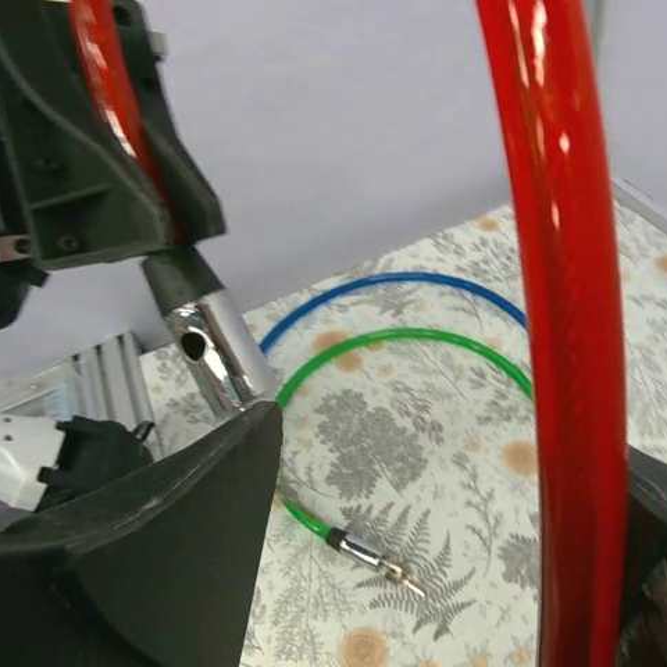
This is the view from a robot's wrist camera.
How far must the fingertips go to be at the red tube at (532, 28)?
4.0in

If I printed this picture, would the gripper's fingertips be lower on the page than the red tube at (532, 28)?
yes

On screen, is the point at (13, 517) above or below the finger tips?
below

